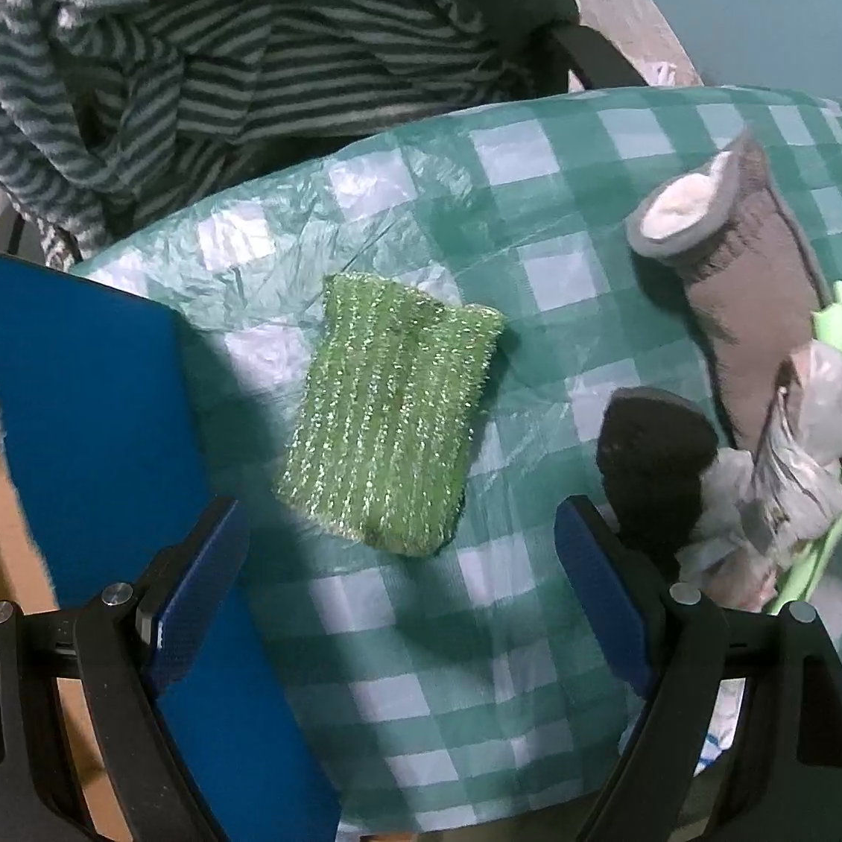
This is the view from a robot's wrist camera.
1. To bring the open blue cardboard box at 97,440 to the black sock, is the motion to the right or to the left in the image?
Right.
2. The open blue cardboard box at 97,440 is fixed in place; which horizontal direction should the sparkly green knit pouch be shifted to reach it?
Left.
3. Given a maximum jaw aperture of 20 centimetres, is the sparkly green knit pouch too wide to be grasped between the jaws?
No.
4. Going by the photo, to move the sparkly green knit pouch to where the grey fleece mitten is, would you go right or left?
Right.
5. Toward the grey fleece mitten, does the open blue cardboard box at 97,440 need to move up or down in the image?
Up.
